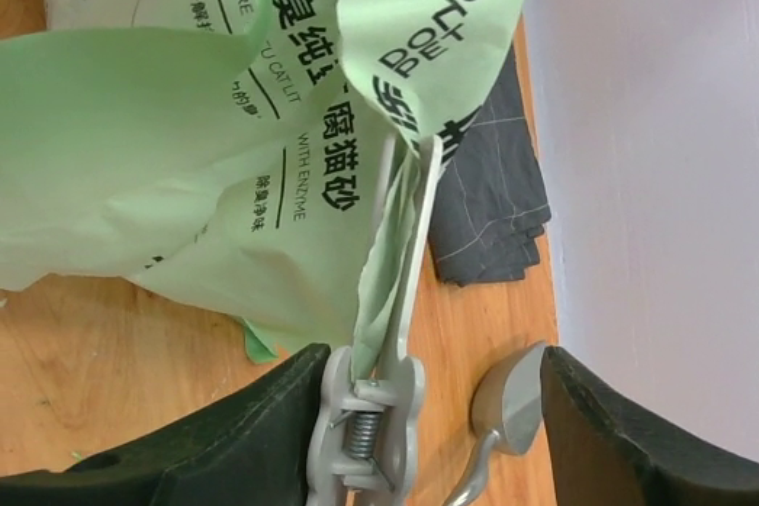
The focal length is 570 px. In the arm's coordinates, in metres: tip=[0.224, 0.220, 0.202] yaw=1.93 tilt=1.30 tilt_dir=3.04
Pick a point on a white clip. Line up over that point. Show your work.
White clip: at (363, 445)
Spot straight below the gripper: (81, 368)
Gap right in the picture ~ -0.024 m (measured parallel to the ground, though from here the point appears right of the landing spot)
Gap up in the picture ~ -0.020 m
Picture right, in the arm's axes = (cos(yaw), sin(yaw)) = (cos(1.93), sin(1.93)) = (-0.352, 0.936)
Picture up, in the arm's axes = (-sin(yaw), cos(yaw)) = (-0.936, -0.352)
Move = gap right * picture right + gap up * picture up = -0.024 * (-0.352, 0.936) + (-0.020) * (-0.936, -0.352) = (0.027, -0.015) m
Target = tip + move = (0.224, 0.220) + (0.027, -0.015) = (0.251, 0.205) m
Distance to move = sqrt(0.027**2 + (-0.015)**2) = 0.031 m
Lined up before the move (within 0.02 m)? 0.031 >= 0.02, so no
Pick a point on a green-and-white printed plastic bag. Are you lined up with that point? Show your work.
Green-and-white printed plastic bag: at (185, 187)
Spot straight below the gripper: (81, 368)
Gap right in the picture ~ -0.034 m (measured parallel to the ground, though from here the point appears right of the landing spot)
Gap up in the picture ~ 0.050 m
Picture right, in the arm's axes = (cos(yaw), sin(yaw)) = (cos(1.93), sin(1.93)) = (-0.352, 0.936)
Picture up, in the arm's axes = (-sin(yaw), cos(yaw)) = (-0.936, -0.352)
Move = gap right * picture right + gap up * picture up = -0.034 * (-0.352, 0.936) + 0.050 * (-0.936, -0.352) = (-0.035, -0.049) m
Target = tip + move = (0.224, 0.220) + (-0.035, -0.049) = (0.189, 0.171) m
Distance to move = sqrt((-0.035)**2 + (-0.049)**2) = 0.060 m
Lined up (within 0.02 m)? 0.060 >= 0.02, so no
